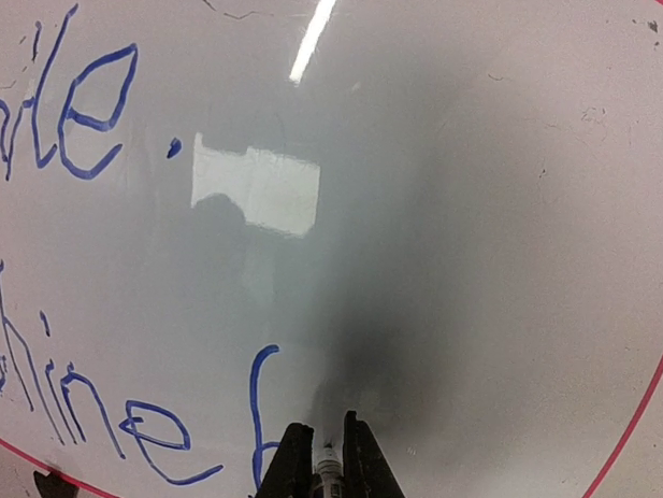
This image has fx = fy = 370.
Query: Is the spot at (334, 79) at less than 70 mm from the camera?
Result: no
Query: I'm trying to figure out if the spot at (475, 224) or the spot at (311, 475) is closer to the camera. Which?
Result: the spot at (311, 475)
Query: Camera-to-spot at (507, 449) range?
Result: roughly 140 mm
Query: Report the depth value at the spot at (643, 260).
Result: roughly 116 mm
